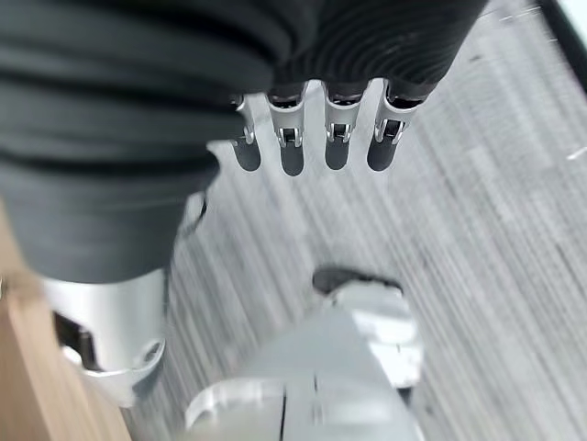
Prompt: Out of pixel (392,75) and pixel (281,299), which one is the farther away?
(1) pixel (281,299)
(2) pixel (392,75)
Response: 1

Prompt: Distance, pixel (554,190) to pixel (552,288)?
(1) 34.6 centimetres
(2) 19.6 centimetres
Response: 2

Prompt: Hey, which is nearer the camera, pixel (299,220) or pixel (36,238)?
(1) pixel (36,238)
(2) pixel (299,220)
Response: 1

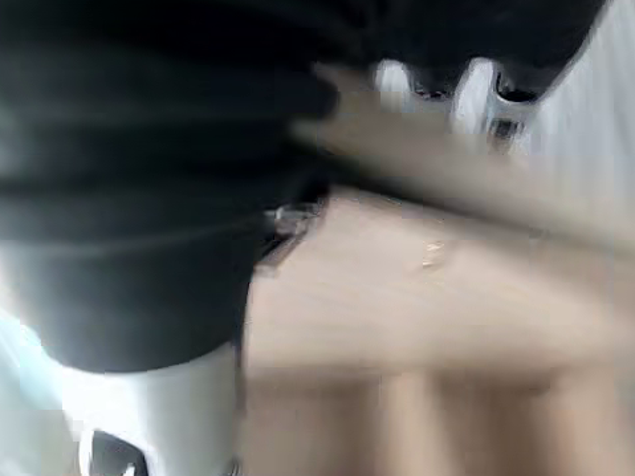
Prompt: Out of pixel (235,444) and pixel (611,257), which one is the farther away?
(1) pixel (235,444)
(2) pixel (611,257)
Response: 2

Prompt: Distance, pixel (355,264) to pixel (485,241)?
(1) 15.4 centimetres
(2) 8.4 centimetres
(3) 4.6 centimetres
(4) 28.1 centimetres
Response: 3

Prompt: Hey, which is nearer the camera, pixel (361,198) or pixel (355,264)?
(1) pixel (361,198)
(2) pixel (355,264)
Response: 1

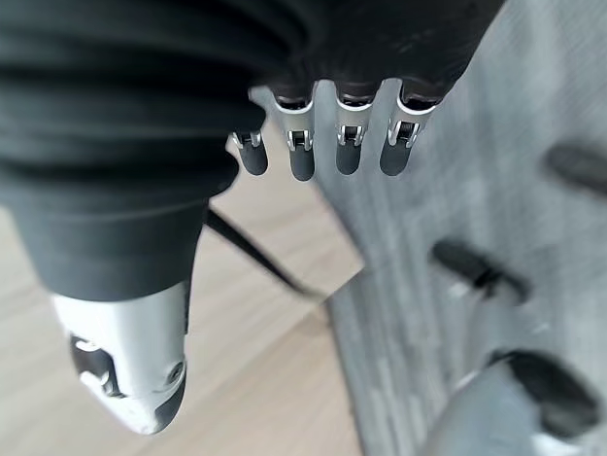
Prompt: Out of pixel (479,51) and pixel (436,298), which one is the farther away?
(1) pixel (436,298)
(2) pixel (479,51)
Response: 1

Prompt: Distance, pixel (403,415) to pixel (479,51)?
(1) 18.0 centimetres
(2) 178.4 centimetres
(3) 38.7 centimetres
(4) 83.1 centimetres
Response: 4

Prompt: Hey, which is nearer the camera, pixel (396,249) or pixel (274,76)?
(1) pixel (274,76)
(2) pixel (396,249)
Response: 1

